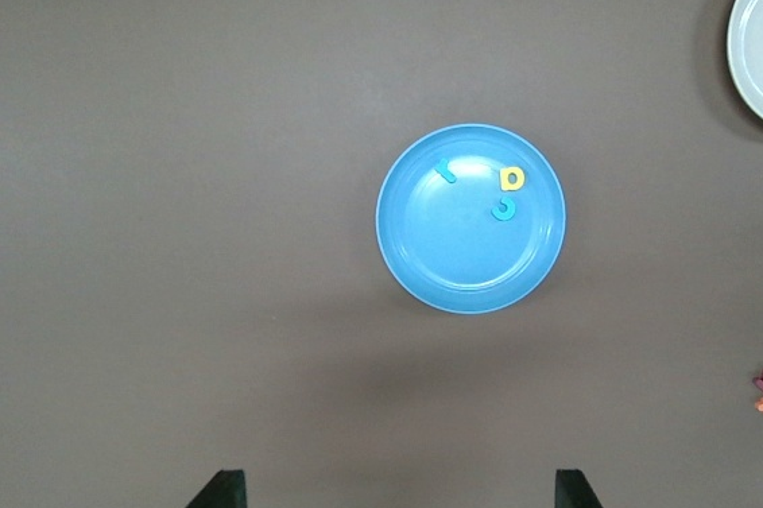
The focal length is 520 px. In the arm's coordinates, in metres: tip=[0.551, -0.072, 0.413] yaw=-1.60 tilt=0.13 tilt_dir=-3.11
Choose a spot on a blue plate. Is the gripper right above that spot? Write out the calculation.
Blue plate: pixel (472, 209)
Where the gripper would land: (422, 257)
Gap right in the picture ~ 0.055 m
Gap up in the picture ~ 0.051 m
Picture right, in the arm's axes = (cos(yaw), sin(yaw)) = (cos(-1.60), sin(-1.60)) = (-0.029, -1.000)
Picture up, in the arm's axes = (-sin(yaw), cos(yaw)) = (1.000, -0.029)
Move = gap right * picture right + gap up * picture up = 0.055 * (-0.029, -1.000) + 0.051 * (1.000, -0.029) = (0.049, -0.056) m
Target = tip + move = (0.551, -0.072) + (0.049, -0.056) = (0.600, -0.128) m
Distance to move = sqrt(0.049**2 + (-0.056)**2) = 0.074 m
Lined up (within 0.02 m)? 0.074 >= 0.02, so no
